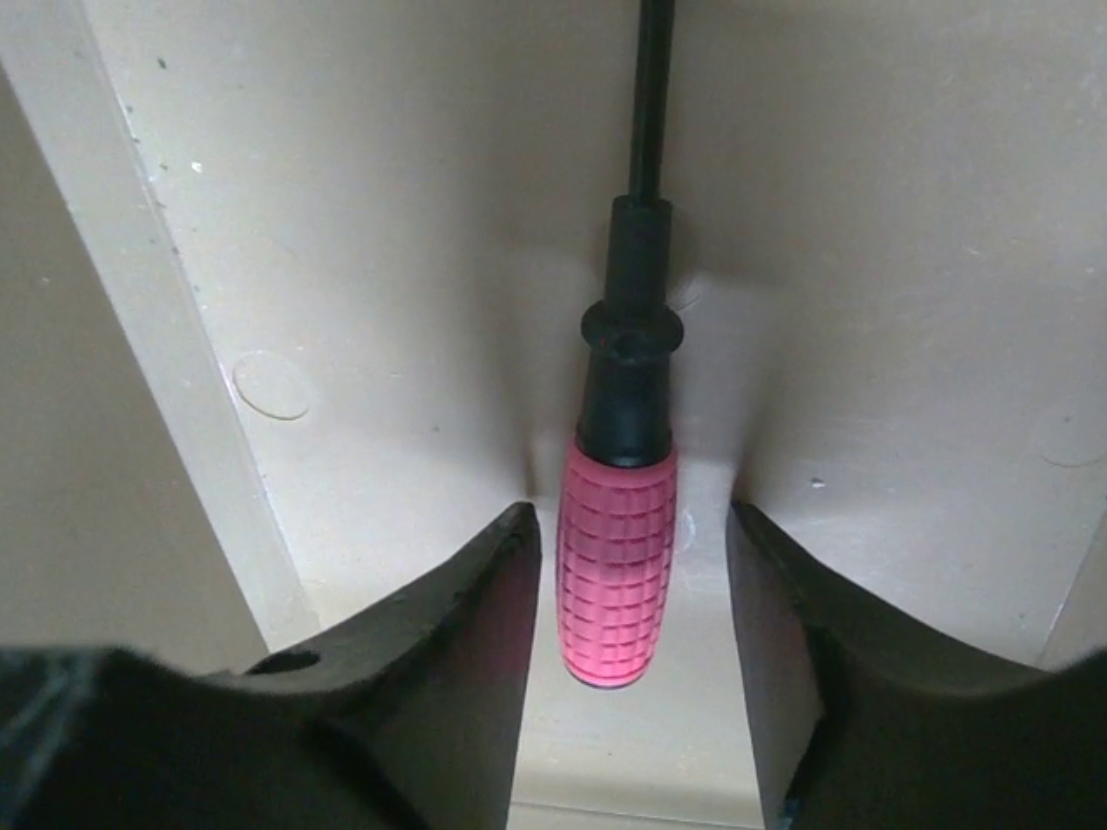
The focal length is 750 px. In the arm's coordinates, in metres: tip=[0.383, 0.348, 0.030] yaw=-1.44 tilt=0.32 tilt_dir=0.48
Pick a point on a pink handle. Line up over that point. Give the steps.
Pink handle: at (618, 501)
Spot straight below the gripper: (634, 512)
Gap right in the picture ≈ -0.001 m
Gap up in the picture ≈ 0.013 m
Picture right, in the arm's axes = (cos(yaw), sin(yaw)) = (cos(-1.44), sin(-1.44)) = (0.130, -0.991)
Picture up, in the arm's axes = (-sin(yaw), cos(yaw)) = (0.991, 0.130)
Move = gap right × picture right + gap up × picture up = -0.001 × (0.130, -0.991) + 0.013 × (0.991, 0.130) = (0.013, 0.003) m
Goal = tip + move = (0.383, 0.348) + (0.013, 0.003) = (0.396, 0.351) m
Length of the move = √(0.013² + 0.003²) = 0.013 m
Lined up before moving (within 0.02 m)? 0.013 < 0.02, so yes
